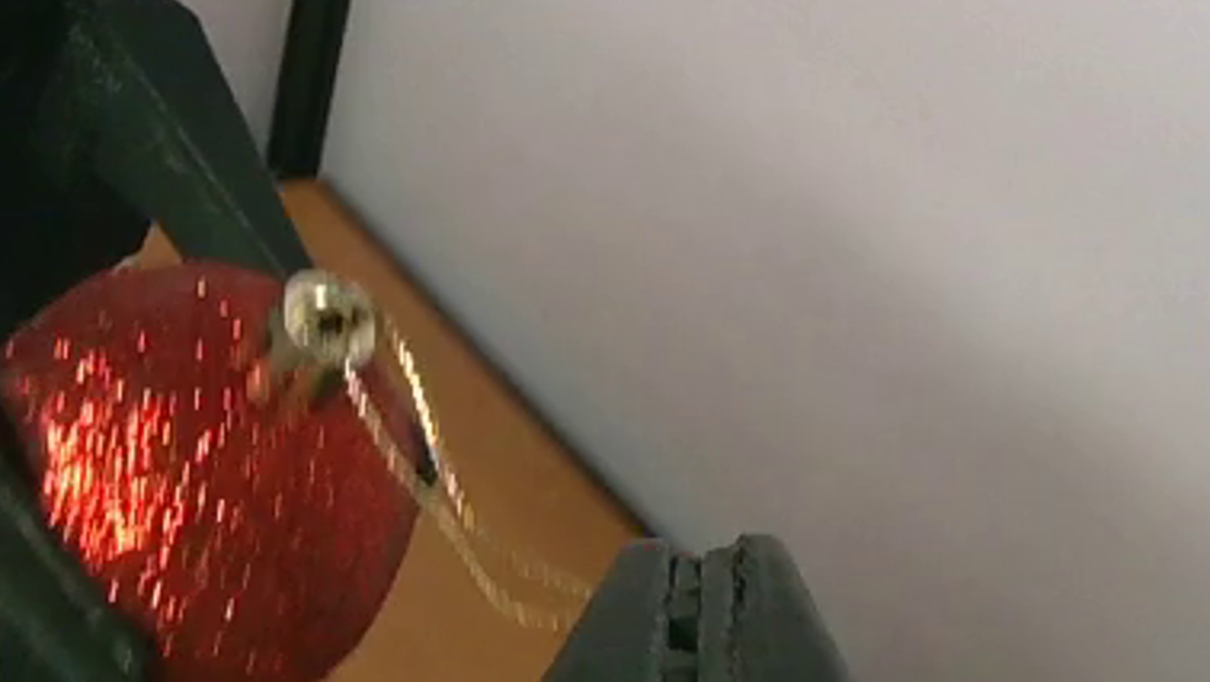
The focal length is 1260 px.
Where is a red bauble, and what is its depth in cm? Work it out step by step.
Pixel: (235, 520)
Opposite edges: (106, 275), (320, 680)
Size in the image = √((320 − 106)² + (680 − 275)²) = 458 px
Actual size ≈ 4.5 cm
Distance from the camera = focal length × actual size ÷ size in the image = 1260 × 4.5 ÷ 458 = 12.4 cm
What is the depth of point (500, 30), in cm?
74.0
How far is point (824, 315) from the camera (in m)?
0.605
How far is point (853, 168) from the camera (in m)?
0.579
